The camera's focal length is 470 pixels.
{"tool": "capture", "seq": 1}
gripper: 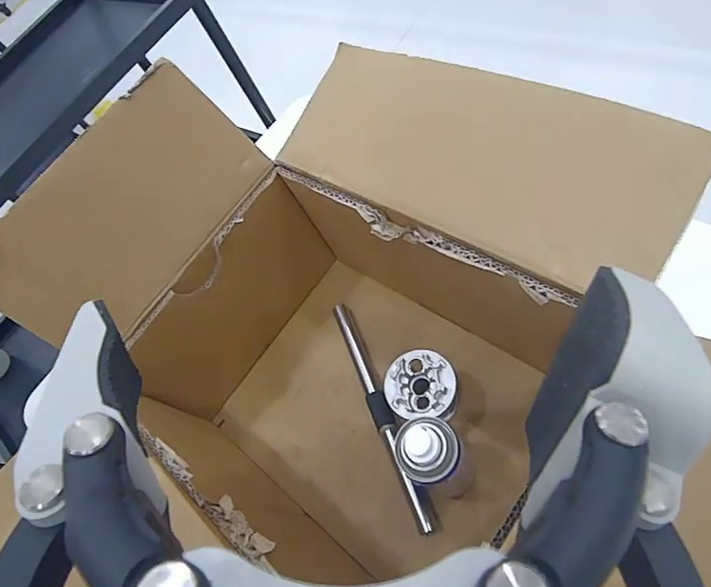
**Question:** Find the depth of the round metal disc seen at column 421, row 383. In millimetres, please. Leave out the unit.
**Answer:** 368

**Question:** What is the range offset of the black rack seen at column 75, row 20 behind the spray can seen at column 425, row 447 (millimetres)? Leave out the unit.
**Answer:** 394

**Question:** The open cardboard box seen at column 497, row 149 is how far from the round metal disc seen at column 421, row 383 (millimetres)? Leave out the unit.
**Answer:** 180

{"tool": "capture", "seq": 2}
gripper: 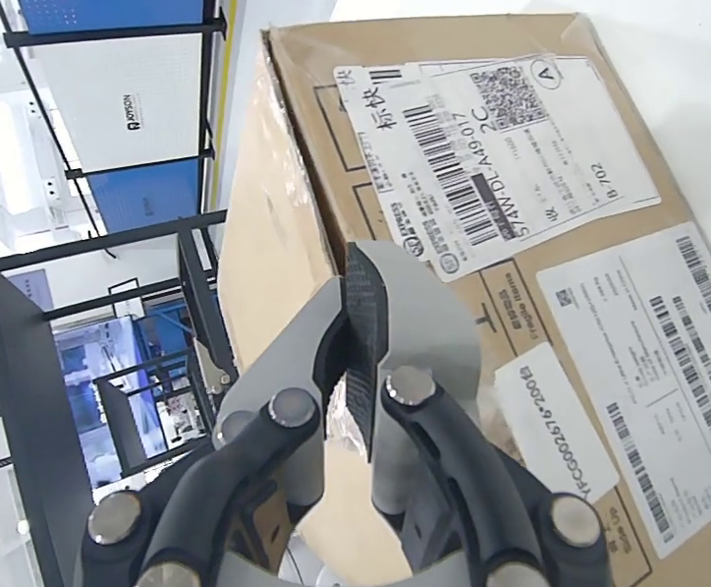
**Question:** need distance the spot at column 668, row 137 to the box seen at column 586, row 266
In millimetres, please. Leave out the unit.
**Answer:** 78

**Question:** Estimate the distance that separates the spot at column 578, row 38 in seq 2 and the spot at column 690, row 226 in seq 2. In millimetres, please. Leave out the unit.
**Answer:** 103

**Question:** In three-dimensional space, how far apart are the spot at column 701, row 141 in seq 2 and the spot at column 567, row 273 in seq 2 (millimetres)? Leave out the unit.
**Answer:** 86

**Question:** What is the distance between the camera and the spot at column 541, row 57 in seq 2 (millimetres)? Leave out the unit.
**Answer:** 204

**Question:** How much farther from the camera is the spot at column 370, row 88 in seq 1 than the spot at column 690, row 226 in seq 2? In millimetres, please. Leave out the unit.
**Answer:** 173

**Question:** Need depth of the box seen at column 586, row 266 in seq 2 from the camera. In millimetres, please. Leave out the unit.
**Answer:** 185

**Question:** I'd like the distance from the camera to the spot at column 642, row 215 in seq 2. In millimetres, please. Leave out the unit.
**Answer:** 197

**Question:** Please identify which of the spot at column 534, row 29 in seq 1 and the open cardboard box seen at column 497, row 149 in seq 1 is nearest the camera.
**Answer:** open cardboard box seen at column 497, row 149 in seq 1

